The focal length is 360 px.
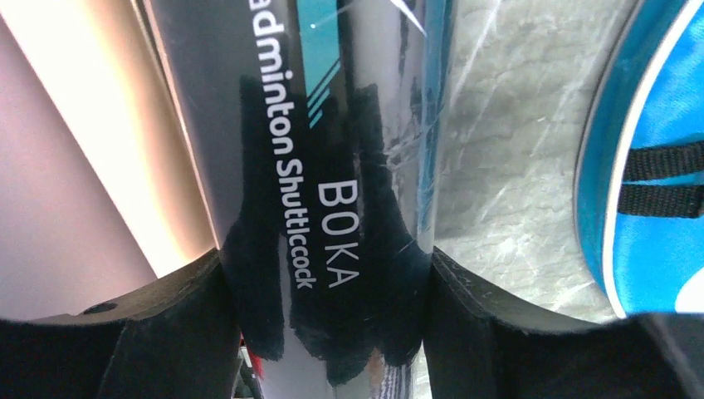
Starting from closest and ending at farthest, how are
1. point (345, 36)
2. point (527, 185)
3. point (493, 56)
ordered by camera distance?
point (345, 36) → point (493, 56) → point (527, 185)

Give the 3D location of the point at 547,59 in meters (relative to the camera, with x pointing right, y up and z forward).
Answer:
(0.065, 0.047, 0.117)

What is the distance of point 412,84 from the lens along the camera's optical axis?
69 millimetres

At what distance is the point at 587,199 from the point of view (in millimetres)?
134

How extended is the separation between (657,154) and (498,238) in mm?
65

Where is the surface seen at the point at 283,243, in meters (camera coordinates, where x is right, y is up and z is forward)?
(-0.015, -0.009, 0.080)

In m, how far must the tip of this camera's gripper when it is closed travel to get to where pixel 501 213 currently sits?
0.070

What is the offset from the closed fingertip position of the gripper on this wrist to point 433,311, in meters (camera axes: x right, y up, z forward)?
(0.031, -0.016, -0.041)

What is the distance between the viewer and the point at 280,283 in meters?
0.086

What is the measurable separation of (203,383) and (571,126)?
145 millimetres

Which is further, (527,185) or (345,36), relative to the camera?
(527,185)

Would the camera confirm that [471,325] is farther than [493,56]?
No

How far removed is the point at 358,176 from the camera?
74mm

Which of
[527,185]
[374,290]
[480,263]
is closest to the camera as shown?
[374,290]

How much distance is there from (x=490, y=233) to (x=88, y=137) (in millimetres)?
157

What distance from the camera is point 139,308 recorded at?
0.245 ft

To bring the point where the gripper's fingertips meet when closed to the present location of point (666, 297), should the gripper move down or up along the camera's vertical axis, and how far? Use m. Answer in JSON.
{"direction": "down", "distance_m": 0.020}

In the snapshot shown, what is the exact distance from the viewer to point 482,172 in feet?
0.459

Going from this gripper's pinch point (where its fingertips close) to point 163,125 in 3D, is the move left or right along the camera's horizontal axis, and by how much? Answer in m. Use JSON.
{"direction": "left", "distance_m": 0.059}

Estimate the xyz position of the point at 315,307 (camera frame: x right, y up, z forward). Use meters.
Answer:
(-0.009, -0.026, 0.089)

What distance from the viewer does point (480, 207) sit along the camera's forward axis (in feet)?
0.487

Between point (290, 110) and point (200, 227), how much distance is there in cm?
9.8

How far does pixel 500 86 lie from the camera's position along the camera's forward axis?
122 mm

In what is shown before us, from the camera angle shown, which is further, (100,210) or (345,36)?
(100,210)

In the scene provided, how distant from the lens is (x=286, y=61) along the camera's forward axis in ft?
0.203

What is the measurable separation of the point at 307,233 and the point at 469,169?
0.278 ft

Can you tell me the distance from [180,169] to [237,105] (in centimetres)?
7.9
